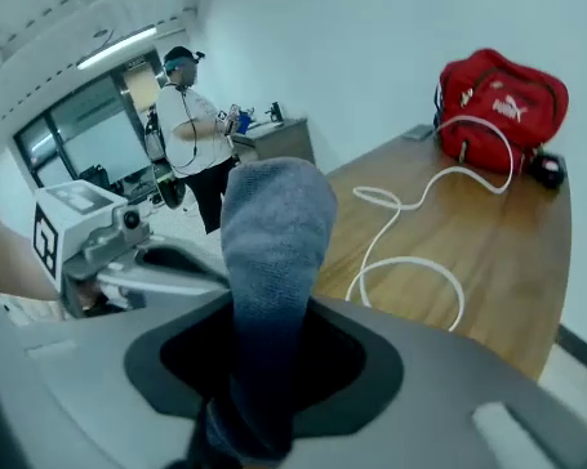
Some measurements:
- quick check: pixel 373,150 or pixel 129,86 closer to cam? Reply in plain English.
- For pixel 373,150 versus pixel 129,86, closer to the camera is pixel 373,150.
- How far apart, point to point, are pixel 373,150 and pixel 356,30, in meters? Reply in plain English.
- Measured point to point, pixel 373,150 and pixel 356,30 are 0.67 metres apart.
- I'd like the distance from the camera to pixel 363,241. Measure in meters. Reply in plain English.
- The scene depth at pixel 363,241 is 0.35 metres.
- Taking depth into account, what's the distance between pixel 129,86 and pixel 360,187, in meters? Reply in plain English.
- distance from pixel 129,86 to pixel 360,187 is roughly 4.29 metres
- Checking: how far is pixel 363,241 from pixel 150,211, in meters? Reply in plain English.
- Pixel 150,211 lies at a distance from pixel 363,241 of about 3.34 metres.
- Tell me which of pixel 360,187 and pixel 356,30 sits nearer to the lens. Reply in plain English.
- When pixel 360,187 and pixel 356,30 are compared by distance to the camera, the closer is pixel 360,187.
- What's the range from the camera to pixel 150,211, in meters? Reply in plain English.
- Measured from the camera, pixel 150,211 is 2.64 metres away.
